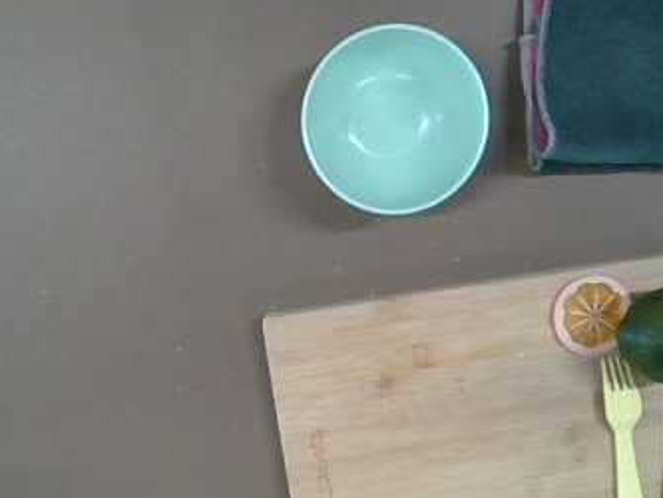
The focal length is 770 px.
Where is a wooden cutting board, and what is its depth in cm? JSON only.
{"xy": [437, 415], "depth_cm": 56.2}
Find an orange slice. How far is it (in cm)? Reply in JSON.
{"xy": [588, 311], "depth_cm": 54.5}
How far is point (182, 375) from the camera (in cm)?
57.3
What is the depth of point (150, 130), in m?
0.549
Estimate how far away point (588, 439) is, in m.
0.563
